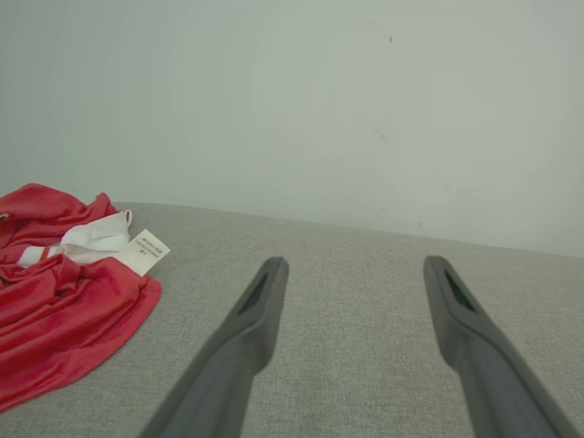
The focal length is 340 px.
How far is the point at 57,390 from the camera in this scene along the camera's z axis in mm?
210

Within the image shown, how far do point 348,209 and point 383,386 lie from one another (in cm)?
51.5

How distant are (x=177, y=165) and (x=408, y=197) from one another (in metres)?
0.456

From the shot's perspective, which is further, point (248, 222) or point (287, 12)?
point (287, 12)

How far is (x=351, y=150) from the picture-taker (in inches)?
25.77

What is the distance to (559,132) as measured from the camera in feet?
2.003

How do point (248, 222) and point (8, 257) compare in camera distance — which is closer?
point (8, 257)

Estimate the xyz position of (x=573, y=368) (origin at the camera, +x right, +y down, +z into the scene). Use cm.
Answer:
(21.8, 11.8, 23.7)

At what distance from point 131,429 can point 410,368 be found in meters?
0.168

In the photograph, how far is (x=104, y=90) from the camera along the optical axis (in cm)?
63.9

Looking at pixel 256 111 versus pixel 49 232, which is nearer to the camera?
pixel 49 232

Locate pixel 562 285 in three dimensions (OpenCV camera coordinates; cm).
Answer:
(30.8, 7.8, 35.3)

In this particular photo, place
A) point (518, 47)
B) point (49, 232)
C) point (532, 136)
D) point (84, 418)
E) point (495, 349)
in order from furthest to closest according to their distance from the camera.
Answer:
point (532, 136) > point (518, 47) > point (49, 232) > point (84, 418) > point (495, 349)

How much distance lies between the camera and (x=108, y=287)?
0.860 feet

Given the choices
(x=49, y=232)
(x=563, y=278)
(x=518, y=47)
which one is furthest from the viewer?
(x=518, y=47)

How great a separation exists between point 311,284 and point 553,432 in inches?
10.35

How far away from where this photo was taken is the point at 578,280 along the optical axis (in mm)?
369

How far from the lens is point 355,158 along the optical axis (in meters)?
0.662

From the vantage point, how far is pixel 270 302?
3.46 inches

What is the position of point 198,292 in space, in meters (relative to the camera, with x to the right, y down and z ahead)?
(-0.074, 0.058, 0.289)

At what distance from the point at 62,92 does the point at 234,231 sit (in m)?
0.474

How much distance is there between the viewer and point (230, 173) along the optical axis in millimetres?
691

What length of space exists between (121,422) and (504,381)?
20.3 centimetres
